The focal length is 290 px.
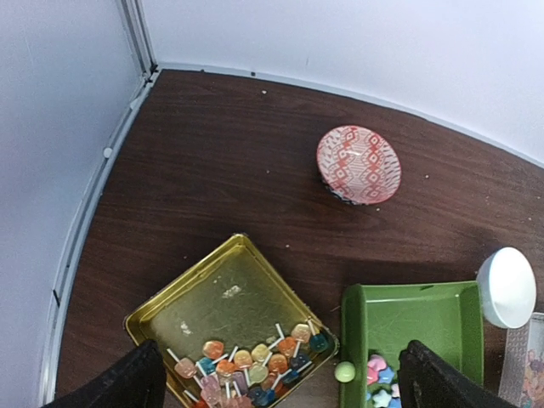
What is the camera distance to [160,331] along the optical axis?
0.982 feet

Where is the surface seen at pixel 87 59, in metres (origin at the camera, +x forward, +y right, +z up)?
(0.313, -0.281, 0.223)

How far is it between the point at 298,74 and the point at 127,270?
433 millimetres

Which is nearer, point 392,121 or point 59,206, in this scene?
point 59,206

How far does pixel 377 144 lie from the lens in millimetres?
384

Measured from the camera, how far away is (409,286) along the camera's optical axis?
12.29 inches

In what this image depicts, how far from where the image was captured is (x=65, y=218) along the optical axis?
35.0 cm

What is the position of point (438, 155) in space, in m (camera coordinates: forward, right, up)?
(0.454, 0.285, 0.102)

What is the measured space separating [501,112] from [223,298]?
0.61 metres

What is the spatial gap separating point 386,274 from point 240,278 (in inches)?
7.62

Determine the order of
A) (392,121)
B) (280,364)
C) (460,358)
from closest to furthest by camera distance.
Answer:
(280,364) < (460,358) < (392,121)

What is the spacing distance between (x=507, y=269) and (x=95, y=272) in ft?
1.95

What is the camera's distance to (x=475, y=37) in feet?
1.07

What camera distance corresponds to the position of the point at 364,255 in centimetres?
37.0

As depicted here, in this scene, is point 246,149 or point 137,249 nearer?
point 137,249

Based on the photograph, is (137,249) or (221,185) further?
(221,185)

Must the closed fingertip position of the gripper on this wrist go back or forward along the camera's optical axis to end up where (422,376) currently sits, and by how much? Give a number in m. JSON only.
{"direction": "back", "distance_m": 0.019}

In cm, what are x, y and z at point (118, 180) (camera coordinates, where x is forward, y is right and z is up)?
(37.1, -23.4, 4.7)

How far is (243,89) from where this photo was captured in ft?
1.50

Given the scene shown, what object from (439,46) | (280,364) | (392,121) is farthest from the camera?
(392,121)

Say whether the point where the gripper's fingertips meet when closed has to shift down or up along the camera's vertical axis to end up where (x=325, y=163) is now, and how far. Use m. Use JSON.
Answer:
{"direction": "up", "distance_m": 0.121}

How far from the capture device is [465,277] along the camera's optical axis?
0.37m

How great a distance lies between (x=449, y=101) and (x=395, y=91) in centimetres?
11.3

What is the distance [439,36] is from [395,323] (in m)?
0.44

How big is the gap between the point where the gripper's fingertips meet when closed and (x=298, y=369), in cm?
23.8

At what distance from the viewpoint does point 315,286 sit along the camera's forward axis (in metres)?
0.35

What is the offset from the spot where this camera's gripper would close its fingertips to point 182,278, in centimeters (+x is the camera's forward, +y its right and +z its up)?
(19.4, -10.4, -1.7)
